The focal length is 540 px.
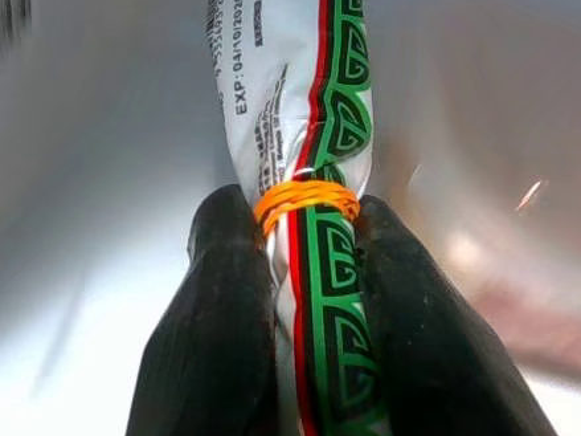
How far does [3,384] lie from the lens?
4.69 inches

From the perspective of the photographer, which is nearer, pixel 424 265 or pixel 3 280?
pixel 424 265

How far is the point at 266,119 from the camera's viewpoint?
0.278ft

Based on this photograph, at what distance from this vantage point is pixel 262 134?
0.085 metres

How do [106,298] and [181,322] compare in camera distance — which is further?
[106,298]

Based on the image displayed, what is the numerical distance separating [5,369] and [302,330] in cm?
8.9

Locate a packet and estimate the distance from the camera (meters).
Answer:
[303,66], 0.086 meters

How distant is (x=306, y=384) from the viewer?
0.211ft

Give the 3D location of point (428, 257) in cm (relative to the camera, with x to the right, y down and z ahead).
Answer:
(1.8, 0.5, 7.2)

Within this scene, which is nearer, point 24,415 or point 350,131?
point 350,131

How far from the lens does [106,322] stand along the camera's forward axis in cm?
13.5

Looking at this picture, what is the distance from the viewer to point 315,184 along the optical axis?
0.253 feet

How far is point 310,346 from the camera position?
6.6 centimetres

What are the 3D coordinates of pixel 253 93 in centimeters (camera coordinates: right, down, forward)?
(-0.6, -2.1, 8.9)

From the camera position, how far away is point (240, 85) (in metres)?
0.092

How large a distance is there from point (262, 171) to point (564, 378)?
0.308 feet

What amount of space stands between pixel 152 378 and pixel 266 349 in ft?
0.042
